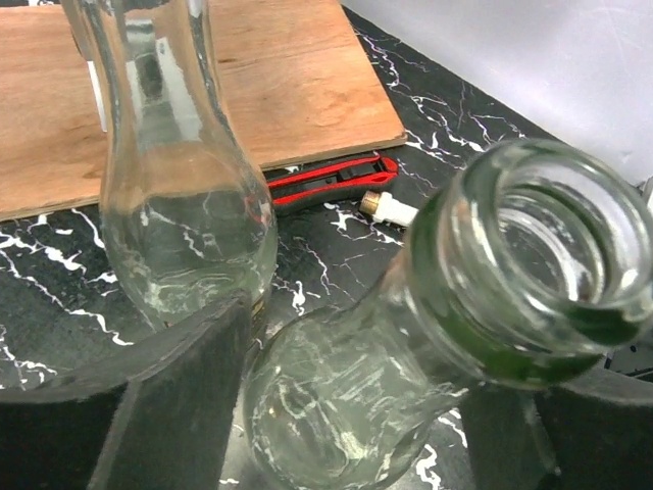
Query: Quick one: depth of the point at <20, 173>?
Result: 35.4 centimeters
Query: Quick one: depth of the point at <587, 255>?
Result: 5.4 centimeters
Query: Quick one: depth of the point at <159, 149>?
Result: 14.9 centimeters
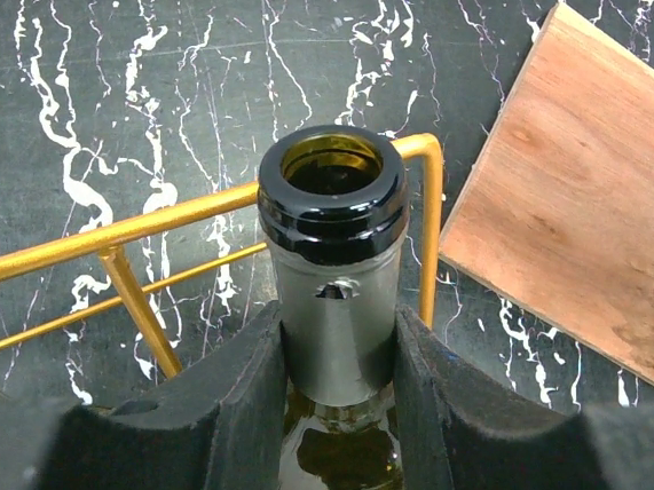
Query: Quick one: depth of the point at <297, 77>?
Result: 33.9 centimeters
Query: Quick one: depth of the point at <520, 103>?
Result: 35.7 centimeters
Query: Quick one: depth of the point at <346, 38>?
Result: 34.8 centimeters
